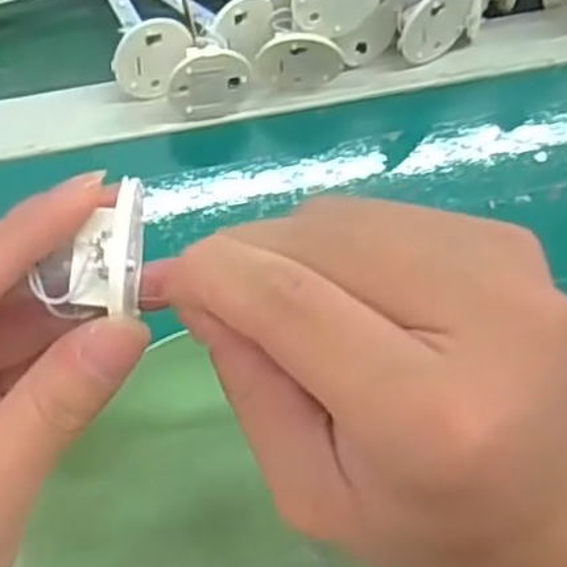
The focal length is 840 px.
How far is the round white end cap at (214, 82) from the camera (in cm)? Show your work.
Opposite edges: (168, 82), (252, 82)
Actual span ≈ 3.8 cm
Span in the image = 252 − 168 = 84 px
Distance = focal length × actual span ÷ span in the image = 840 × 3.8 ÷ 84 = 38.0 cm
